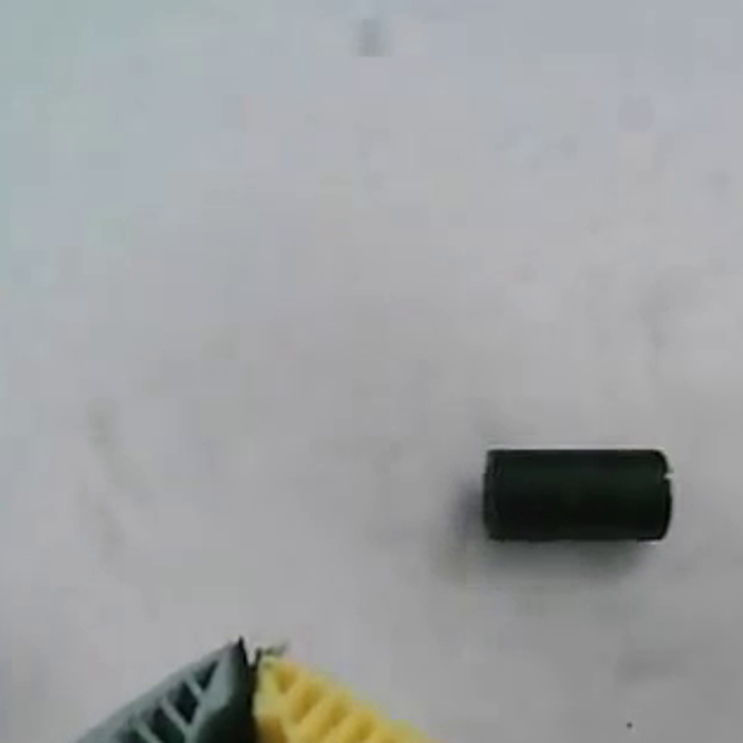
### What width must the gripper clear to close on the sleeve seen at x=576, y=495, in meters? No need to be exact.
0.02 meters

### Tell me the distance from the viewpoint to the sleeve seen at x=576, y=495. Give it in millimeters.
216 millimeters

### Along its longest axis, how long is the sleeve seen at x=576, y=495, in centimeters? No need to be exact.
4 centimeters

